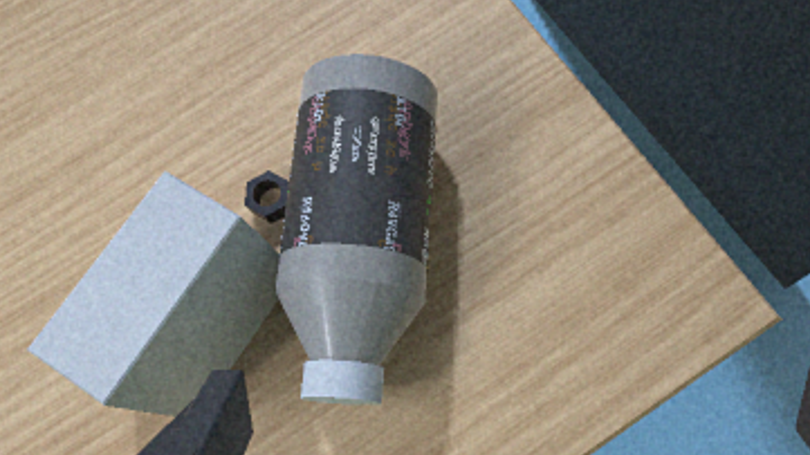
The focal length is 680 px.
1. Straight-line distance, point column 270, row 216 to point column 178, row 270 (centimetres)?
~8 centimetres.
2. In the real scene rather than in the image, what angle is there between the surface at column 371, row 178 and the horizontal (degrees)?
~19 deg.
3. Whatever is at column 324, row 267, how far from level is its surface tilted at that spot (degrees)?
~9 deg.
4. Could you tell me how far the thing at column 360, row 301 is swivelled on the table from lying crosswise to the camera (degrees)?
~86 deg.
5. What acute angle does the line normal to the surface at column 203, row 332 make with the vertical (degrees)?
~90 deg.
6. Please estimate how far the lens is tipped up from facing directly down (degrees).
~21 deg.
